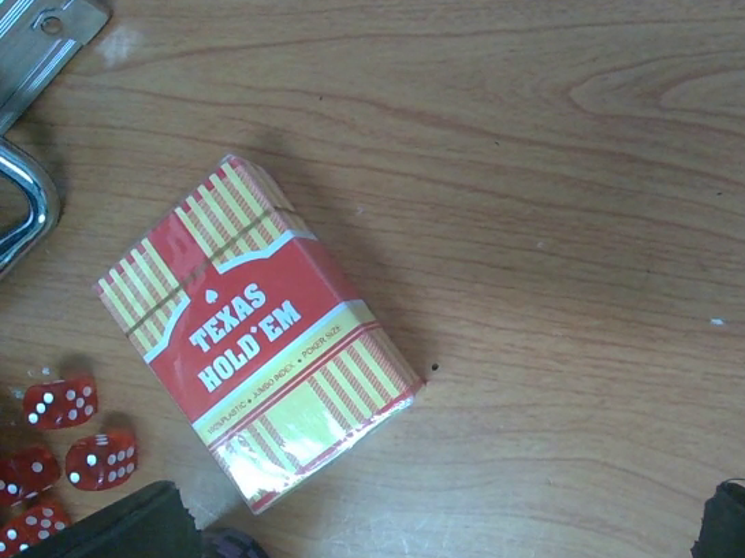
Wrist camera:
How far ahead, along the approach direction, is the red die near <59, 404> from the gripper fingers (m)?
Around 0.077 metres
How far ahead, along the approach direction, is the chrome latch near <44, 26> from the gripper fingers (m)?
Around 0.120 metres
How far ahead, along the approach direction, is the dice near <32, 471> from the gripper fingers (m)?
Around 0.075 metres
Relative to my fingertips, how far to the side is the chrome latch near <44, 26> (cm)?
12.9 centimetres left
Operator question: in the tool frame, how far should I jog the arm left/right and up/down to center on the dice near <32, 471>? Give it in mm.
149 millimetres left, 60 millimetres down
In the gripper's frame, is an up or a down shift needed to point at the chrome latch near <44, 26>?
Up
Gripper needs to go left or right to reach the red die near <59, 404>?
Left
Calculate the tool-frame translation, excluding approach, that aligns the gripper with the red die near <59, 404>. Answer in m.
0.132 metres left, 0.032 metres down
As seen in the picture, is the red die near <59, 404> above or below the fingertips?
Above
